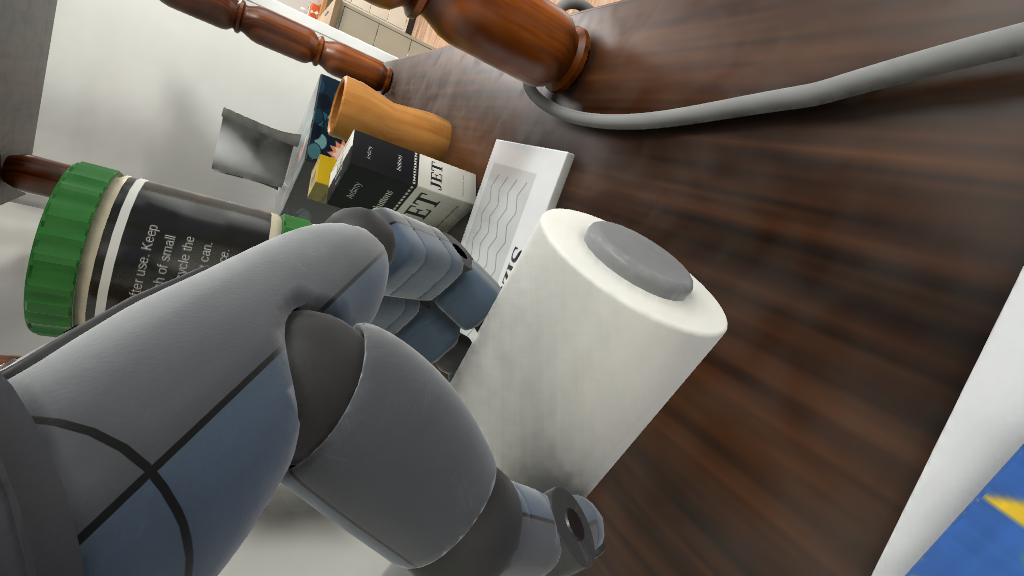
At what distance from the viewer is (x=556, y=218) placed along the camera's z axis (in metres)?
0.121

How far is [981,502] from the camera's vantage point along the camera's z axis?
104 millimetres

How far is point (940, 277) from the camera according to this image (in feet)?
0.428

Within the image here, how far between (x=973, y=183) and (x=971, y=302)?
3.2cm

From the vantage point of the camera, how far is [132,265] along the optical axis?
30.2cm

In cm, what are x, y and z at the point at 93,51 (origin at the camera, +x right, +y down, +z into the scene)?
(-64.2, -36.3, 74.6)

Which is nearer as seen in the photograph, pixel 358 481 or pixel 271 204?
pixel 358 481

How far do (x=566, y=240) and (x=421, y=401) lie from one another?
0.174 ft

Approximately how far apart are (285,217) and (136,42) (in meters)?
0.651

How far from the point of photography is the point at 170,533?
46 mm

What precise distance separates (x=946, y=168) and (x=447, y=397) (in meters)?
0.150

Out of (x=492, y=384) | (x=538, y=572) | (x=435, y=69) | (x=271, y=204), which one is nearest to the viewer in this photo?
(x=538, y=572)

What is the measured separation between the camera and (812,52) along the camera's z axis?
0.174m

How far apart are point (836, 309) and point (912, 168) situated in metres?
0.045

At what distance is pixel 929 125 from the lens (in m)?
0.140

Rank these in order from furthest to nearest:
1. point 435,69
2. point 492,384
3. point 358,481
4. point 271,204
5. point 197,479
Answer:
point 271,204 > point 435,69 > point 492,384 > point 358,481 > point 197,479

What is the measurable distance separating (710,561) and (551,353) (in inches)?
4.59

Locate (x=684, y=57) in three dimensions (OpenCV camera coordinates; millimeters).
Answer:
(80, -107, 227)

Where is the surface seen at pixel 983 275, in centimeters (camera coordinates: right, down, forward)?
(12.0, -0.3, 12.3)

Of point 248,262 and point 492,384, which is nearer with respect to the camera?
point 248,262

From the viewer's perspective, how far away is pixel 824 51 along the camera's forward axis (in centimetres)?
17.0

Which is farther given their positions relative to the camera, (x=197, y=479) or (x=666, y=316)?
(x=666, y=316)

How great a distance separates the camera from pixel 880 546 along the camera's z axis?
5.10 inches
